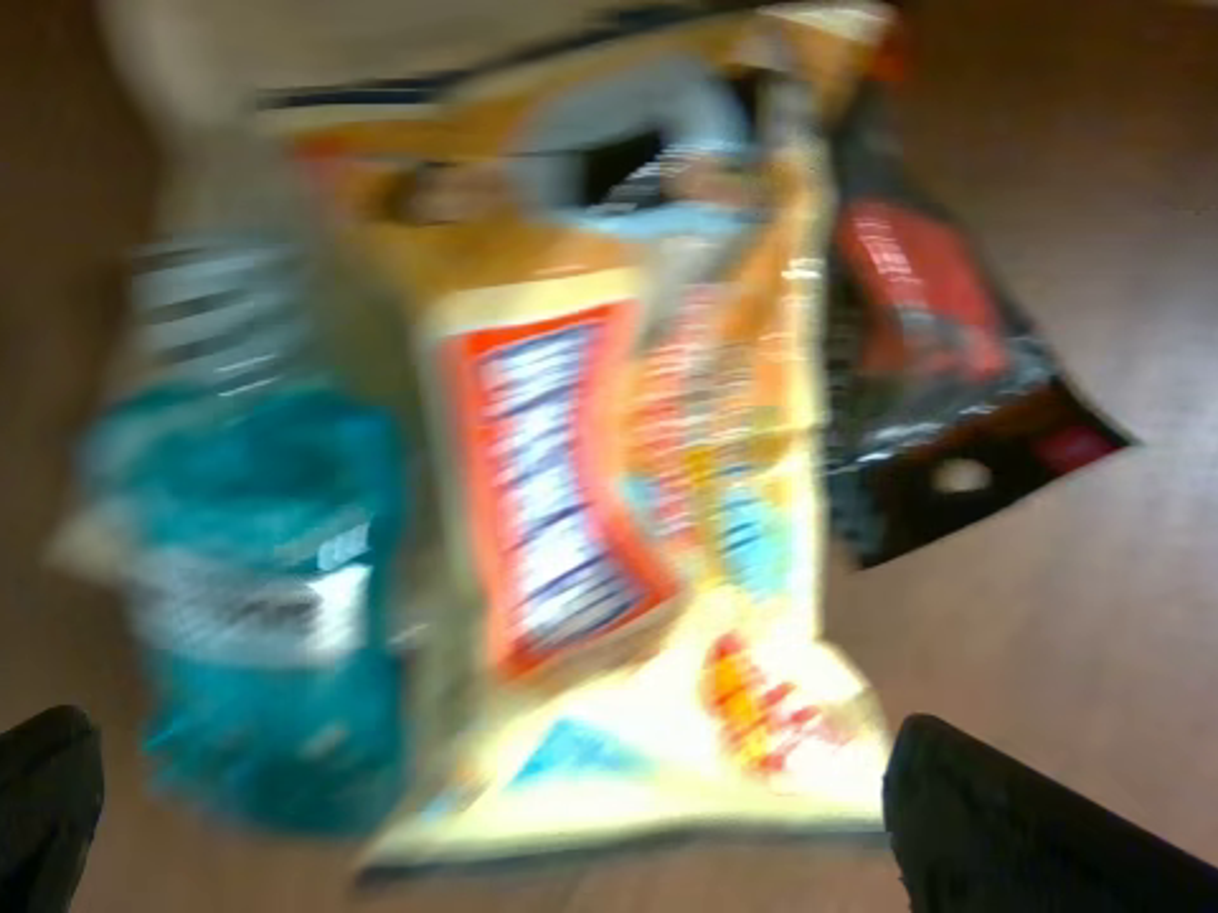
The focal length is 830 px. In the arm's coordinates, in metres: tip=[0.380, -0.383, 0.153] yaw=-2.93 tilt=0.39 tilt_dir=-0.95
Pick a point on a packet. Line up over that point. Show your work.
Packet: at (962, 422)
Where the gripper would land: (576, 532)
Error right in the picture: about 0.106 m
Error up in the picture: about 0.033 m
Picture right, in the arm's axes = (cos(yaw), sin(yaw)) = (cos(-2.93), sin(-2.93)) = (-0.978, -0.210)
Picture up, in the arm's axes = (-sin(yaw), cos(yaw)) = (0.210, -0.978)
Move = error right * picture right + error up * picture up = 0.106 * (-0.978, -0.210) + 0.033 * (0.210, -0.978) = (-0.097, -0.055) m
Goal = tip + move = (0.380, -0.383) + (-0.097, -0.055) = (0.283, -0.438) m
Length of the move = sqrt((-0.097)^2 + (-0.055)^2) = 0.112 m
Lined up to begin with (within 0.02 m)? 0.112 >= 0.02, so no
